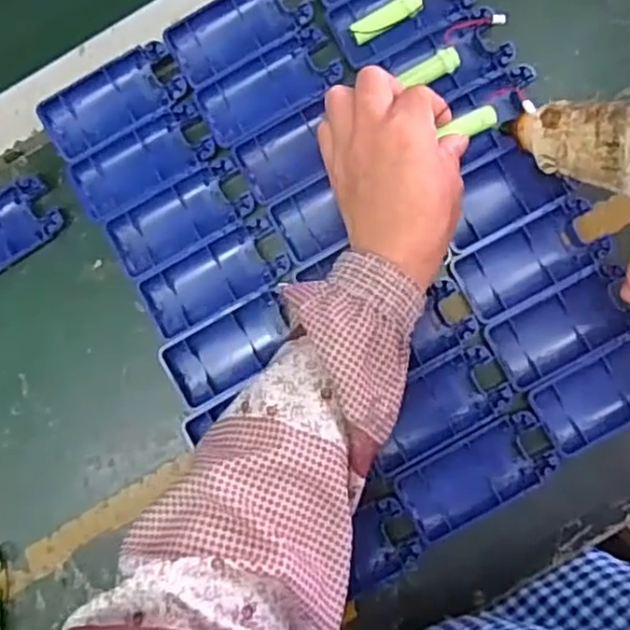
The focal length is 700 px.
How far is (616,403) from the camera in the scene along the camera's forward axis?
0.428 metres

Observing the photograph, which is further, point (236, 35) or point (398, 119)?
point (236, 35)

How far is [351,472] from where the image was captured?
356 mm

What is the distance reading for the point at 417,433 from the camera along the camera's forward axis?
1.440ft

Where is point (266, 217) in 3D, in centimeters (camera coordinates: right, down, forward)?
(-3.1, -6.4, 44.1)

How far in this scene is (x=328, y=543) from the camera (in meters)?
0.343

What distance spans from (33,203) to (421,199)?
0.865ft

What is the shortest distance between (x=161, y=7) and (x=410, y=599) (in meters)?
0.416

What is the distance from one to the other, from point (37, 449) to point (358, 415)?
0.775ft

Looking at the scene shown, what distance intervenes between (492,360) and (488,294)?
41 millimetres

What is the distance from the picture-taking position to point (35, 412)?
466 mm

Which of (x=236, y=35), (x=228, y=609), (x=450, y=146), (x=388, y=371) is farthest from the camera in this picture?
(x=236, y=35)

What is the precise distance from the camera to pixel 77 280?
1.522 feet

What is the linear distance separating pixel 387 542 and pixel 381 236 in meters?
0.193

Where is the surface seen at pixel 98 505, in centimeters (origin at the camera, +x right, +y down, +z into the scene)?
(-13.7, 11.9, 46.3)

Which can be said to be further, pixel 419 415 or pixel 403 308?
pixel 419 415

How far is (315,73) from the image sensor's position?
1.436ft

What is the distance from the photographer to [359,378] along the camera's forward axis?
0.349m

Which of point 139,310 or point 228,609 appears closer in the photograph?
point 228,609

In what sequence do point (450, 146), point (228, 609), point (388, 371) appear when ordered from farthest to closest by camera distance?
point (450, 146) > point (388, 371) > point (228, 609)

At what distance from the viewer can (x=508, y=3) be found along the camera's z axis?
16.97 inches

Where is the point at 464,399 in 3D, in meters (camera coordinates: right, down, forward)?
(0.092, 0.050, 0.436)

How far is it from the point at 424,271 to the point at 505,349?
101mm
